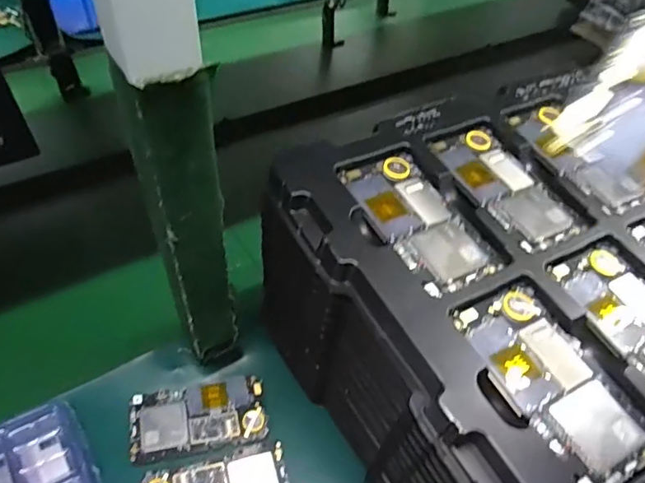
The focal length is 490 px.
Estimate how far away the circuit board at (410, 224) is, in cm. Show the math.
Endpoints: (364, 163), (468, 285)
True size ≈ 11.5 cm
Size in pixels = √((468 - 364)² + (285 - 163)²) = 160 px
Distance = focal length · true size / size in pixels = 490 · 11.5 / 160 = 35.2 cm
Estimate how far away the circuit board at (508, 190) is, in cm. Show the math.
Endpoints: (453, 134), (562, 242)
True size ≈ 11.7 cm
Size in pixels = √((562 - 453)² + (242 - 134)²) = 153 px
Distance = focal length · true size / size in pixels = 490 · 11.7 / 153 = 37.5 cm
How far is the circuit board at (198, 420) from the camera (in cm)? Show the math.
Endpoints: (129, 434), (265, 408)
True size ≈ 13.0 cm
Size in pixels = √((265 - 129)² + (434 - 408)²) = 138 px
Distance = focal length · true size / size in pixels = 490 · 13.0 / 138 = 46.2 cm
